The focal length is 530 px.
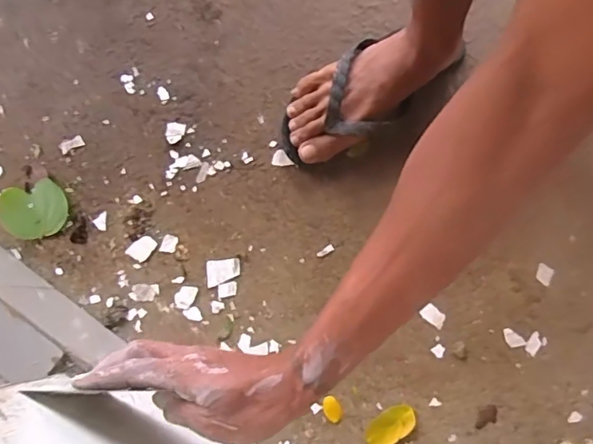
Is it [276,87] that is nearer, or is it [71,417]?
[71,417]

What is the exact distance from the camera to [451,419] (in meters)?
0.550

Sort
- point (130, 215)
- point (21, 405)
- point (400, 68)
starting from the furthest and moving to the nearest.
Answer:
point (130, 215) > point (400, 68) > point (21, 405)

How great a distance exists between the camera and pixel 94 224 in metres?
0.602

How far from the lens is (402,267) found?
33.2cm

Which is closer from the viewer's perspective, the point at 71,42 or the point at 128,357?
the point at 128,357

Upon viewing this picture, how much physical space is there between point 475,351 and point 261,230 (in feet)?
0.877

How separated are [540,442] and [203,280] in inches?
15.60

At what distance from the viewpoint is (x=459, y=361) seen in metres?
0.563

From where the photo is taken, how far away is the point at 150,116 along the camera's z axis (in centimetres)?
63.0

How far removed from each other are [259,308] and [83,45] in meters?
0.378

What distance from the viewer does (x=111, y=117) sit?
2.062ft

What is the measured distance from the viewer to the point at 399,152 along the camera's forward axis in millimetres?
610

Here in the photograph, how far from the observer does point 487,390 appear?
0.557m

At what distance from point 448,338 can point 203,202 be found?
30.9cm

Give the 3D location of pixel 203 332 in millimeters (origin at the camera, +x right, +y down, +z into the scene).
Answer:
(-100, 119, 575)

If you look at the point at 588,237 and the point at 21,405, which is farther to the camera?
the point at 588,237

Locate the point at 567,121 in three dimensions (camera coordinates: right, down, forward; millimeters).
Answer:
(149, -55, 290)

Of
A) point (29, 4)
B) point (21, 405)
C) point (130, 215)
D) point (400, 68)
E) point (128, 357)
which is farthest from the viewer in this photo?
point (29, 4)

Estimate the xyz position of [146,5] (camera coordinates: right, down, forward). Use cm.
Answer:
(-18.1, -26.2, 65.8)

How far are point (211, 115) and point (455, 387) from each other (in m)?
0.408

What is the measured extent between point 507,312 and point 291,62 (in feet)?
1.234

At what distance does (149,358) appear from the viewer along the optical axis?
375 millimetres
